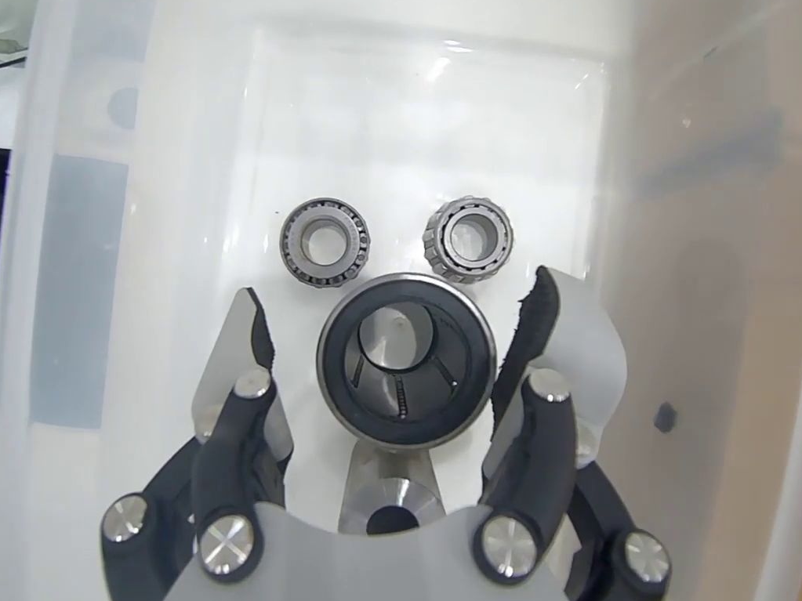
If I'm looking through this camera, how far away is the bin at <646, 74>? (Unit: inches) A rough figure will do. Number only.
6

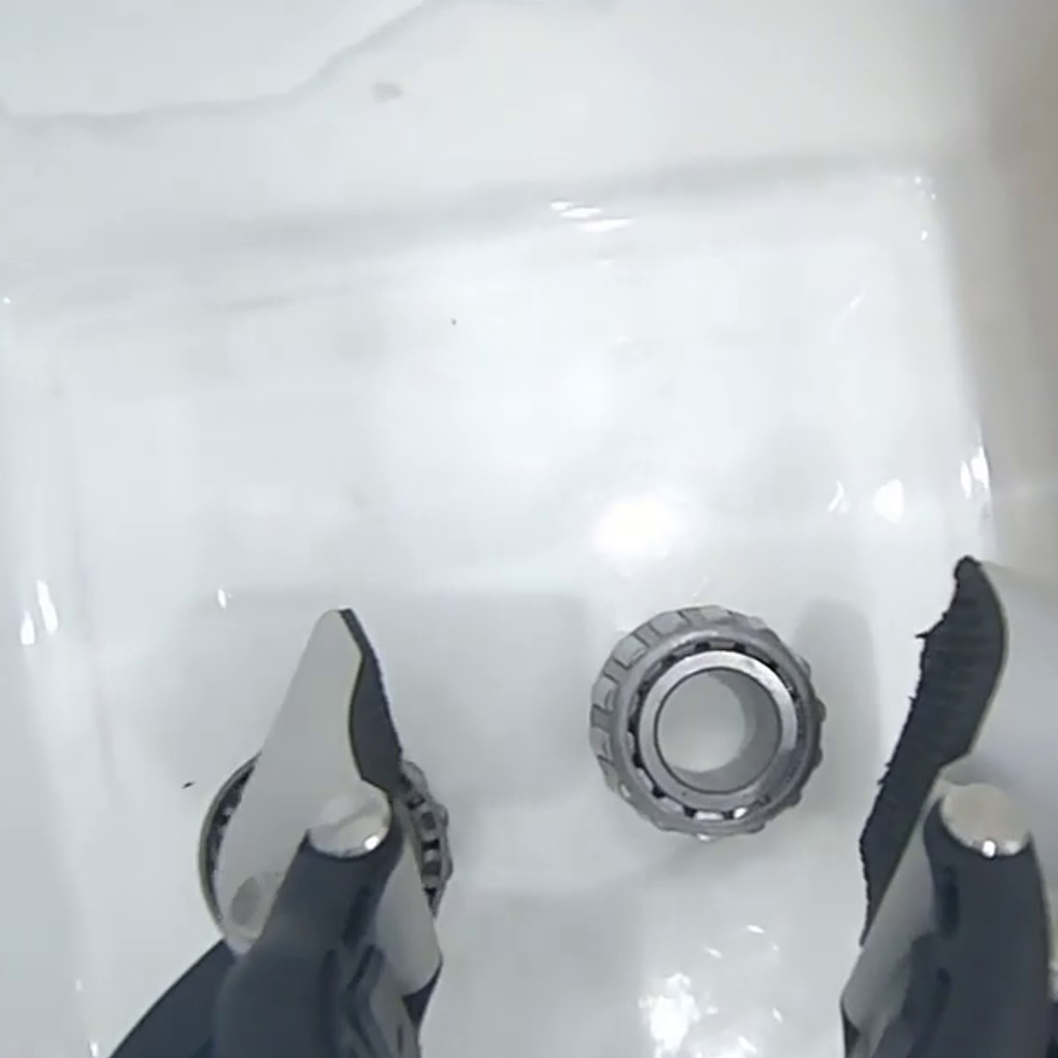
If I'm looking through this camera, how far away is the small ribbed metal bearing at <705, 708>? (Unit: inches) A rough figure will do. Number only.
5

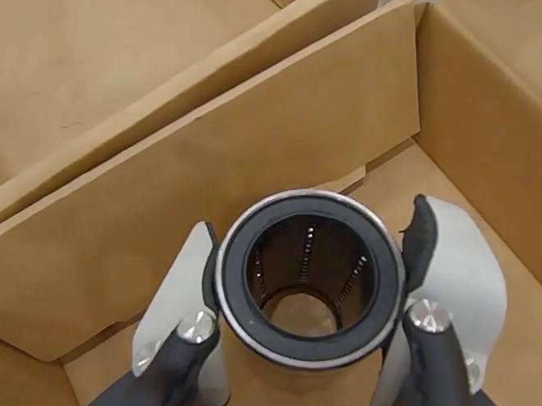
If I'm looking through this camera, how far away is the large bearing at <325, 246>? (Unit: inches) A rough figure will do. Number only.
5

